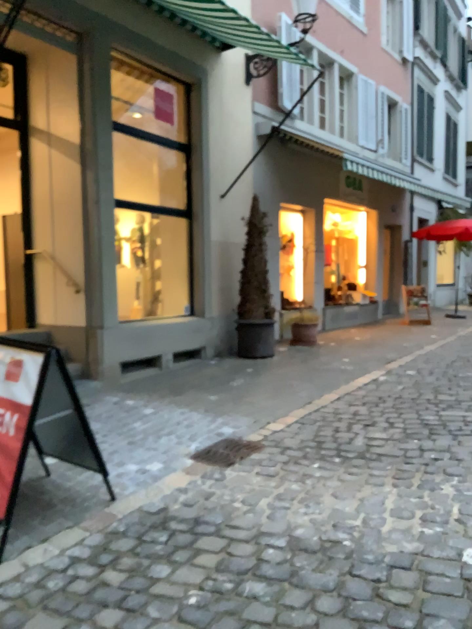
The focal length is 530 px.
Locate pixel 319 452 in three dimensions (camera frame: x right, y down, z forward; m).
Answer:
(0.60, 1.03, 3.77)

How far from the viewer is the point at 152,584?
7.44ft

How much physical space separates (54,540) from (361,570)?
154cm

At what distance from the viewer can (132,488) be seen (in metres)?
3.25

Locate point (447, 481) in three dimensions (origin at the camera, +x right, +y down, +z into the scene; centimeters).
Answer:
(125, 102, 312)

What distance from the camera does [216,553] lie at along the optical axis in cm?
248

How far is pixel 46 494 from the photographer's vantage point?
126 inches

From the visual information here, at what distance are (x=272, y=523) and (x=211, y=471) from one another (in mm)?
829

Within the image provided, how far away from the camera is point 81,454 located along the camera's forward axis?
3.50 m

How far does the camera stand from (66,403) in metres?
3.98

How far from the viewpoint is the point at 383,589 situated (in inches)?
81.9

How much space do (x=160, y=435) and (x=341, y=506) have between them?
5.71ft

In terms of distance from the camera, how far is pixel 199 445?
3967 millimetres

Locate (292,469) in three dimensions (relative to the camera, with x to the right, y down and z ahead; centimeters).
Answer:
(38, 107, 349)

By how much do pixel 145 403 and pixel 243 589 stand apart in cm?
297

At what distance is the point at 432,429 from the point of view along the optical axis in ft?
13.3
